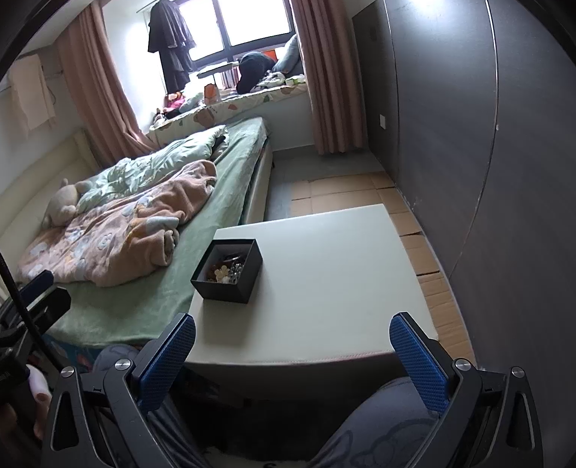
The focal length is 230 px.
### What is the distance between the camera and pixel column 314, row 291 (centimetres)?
39.9cm

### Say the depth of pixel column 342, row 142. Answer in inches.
67.2in

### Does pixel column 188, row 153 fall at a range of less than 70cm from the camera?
No

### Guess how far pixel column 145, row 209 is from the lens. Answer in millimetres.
644mm

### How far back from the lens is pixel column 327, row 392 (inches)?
18.5in

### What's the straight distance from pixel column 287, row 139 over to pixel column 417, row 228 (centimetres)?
131.9cm

